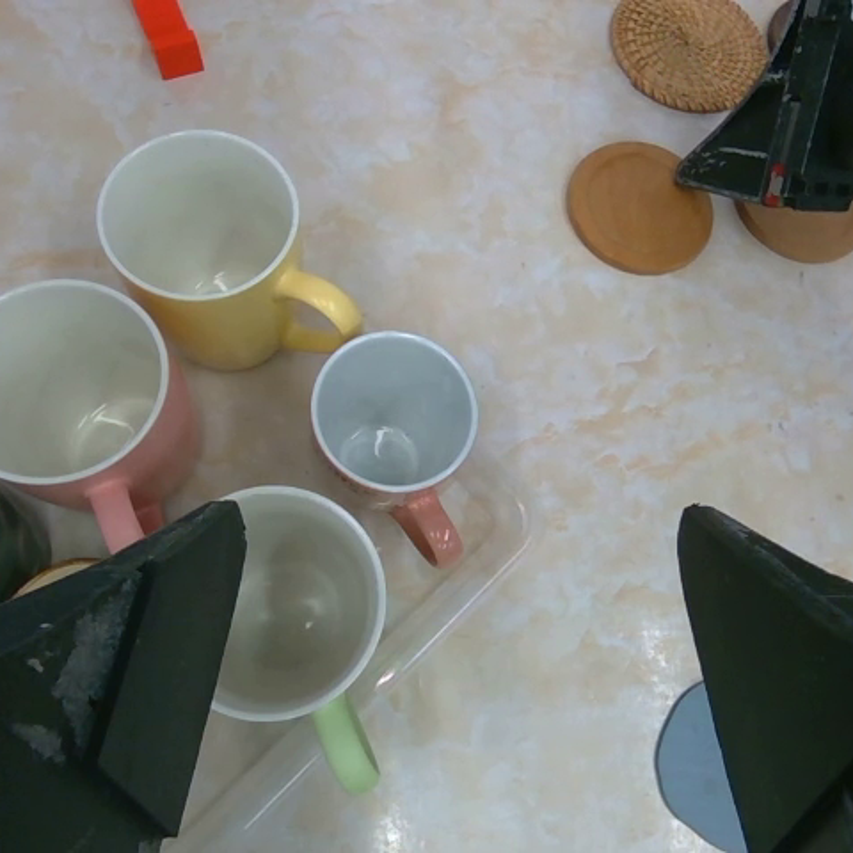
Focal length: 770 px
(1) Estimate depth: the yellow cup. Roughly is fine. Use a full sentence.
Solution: The range from the camera to the yellow cup is 361 mm.
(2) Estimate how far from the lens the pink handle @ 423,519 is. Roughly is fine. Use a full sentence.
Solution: The estimated depth of the pink handle @ 423,519 from the camera is 319 mm.
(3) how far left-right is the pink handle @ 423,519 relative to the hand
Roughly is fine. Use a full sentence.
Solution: The side offset from the fingertips to the pink handle @ 423,519 works out to 13 mm to the left.
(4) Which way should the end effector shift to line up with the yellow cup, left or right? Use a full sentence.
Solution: In this image, the yellow cup sits on the gripper's left.
